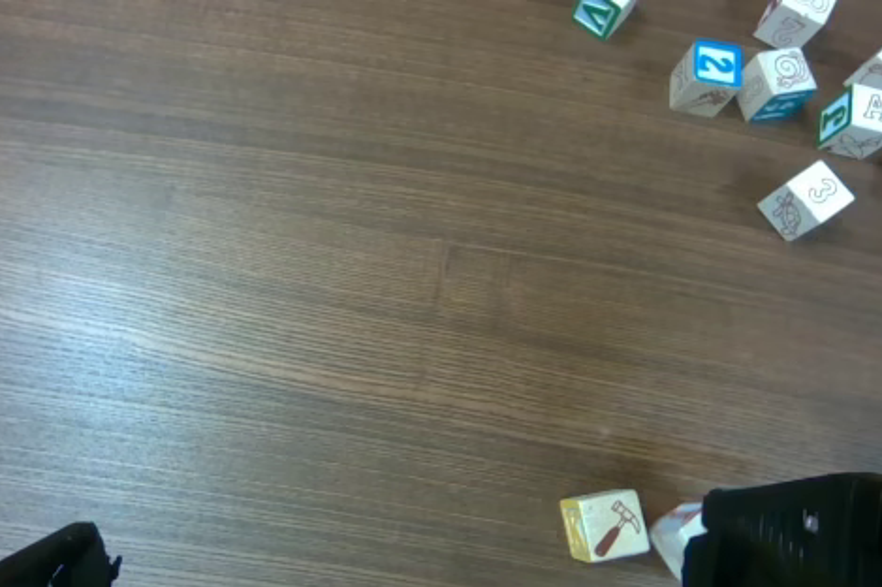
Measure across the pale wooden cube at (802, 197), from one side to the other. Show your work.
Real span ~ 2.9 cm
Edge pixels: (791, 181), (820, 223)
Apparent span = sqrt((820 - 791)**2 + (223 - 181)**2) = 51 px
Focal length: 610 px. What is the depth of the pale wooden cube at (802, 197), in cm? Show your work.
Depth = focal length * real span / apparent span = 610 * 2.9 / 51 = 34.7 cm
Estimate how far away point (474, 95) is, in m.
0.384
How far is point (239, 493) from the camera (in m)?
0.313
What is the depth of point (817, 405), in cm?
34.7
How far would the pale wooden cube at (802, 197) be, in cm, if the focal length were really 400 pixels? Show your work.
Depth = focal length * real span / apparent span = 400 * 2.9 / 51 = 22.7 cm
